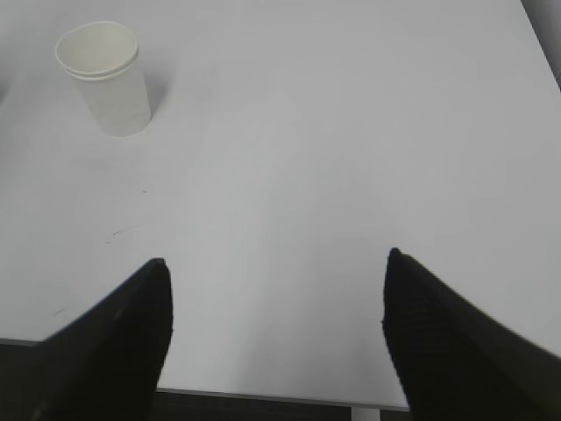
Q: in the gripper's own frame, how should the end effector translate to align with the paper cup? 166 millimeters to the left; 25 millimeters up
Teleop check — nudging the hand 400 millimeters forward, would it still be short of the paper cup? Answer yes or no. no
